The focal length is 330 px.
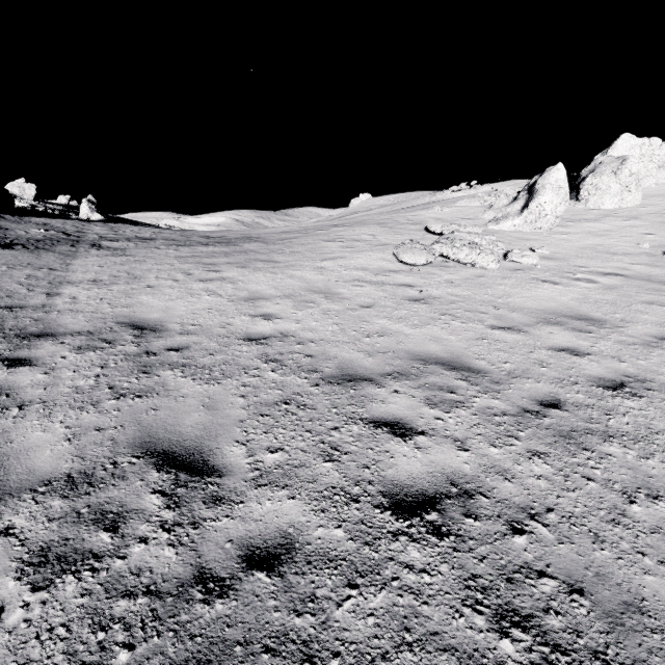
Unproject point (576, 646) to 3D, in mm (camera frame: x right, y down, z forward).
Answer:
(1550, 2000, 2115)

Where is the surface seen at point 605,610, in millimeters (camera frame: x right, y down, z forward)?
(1903, 1940, 2320)

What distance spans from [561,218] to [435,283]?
32.2 ft

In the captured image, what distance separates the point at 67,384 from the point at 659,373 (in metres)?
9.06

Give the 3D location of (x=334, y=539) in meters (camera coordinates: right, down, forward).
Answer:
(0.01, 1.70, 2.72)

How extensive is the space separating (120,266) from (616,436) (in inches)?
524

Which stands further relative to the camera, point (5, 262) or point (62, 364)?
point (5, 262)

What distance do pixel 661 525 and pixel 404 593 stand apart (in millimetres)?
2517

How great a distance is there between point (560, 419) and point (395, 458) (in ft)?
7.89

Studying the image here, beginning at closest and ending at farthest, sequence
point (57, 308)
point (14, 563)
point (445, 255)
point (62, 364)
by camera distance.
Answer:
point (14, 563)
point (62, 364)
point (57, 308)
point (445, 255)

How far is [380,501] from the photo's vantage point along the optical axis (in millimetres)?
3072

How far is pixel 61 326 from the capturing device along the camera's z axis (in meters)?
6.58

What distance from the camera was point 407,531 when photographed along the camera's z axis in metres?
2.82

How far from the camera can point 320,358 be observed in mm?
5555

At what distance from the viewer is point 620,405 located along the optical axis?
4605 mm

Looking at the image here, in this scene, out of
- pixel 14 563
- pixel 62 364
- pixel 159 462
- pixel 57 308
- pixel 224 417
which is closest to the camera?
pixel 14 563

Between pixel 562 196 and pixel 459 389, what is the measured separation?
492 inches

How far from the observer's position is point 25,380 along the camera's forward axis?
472cm

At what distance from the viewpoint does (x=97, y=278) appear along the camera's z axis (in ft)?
32.0

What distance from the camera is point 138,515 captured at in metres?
2.83

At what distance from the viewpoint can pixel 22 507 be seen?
2.86 meters

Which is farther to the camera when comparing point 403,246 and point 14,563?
point 403,246
